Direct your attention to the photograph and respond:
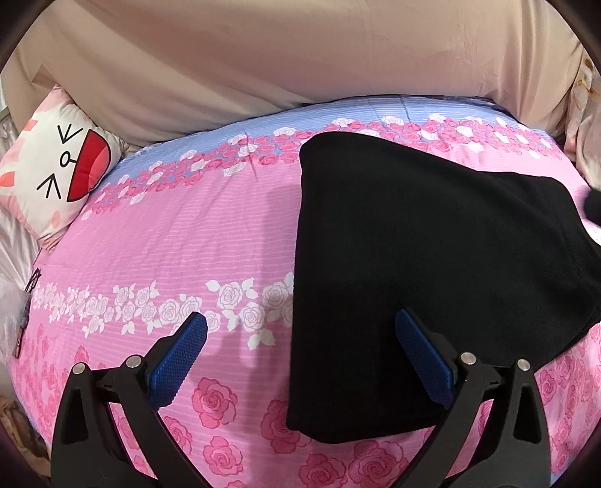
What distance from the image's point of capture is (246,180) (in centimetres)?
28.3

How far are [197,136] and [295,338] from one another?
480mm

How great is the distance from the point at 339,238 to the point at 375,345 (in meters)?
0.071

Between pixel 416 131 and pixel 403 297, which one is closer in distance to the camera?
pixel 403 297

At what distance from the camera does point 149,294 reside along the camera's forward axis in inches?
7.67

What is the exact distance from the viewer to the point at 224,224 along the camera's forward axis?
23.7 centimetres

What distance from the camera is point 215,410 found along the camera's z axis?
123 mm

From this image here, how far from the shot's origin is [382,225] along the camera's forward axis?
0.146 metres

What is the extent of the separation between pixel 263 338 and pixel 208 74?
1.399 ft

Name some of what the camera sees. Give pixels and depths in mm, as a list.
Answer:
- pink rose-print bedspread (180,233): 242 mm

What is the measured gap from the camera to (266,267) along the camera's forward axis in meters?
0.194

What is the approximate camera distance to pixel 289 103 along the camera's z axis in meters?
0.397

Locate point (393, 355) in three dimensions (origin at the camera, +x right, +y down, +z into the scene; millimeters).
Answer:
(49, 58, 104)

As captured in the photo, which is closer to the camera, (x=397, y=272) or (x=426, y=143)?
(x=397, y=272)

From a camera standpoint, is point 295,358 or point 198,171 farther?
point 198,171

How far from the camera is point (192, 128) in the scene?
433mm

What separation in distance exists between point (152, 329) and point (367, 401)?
0.184 metres

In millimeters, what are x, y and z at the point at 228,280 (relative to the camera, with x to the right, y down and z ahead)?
(-60, 31, 192)
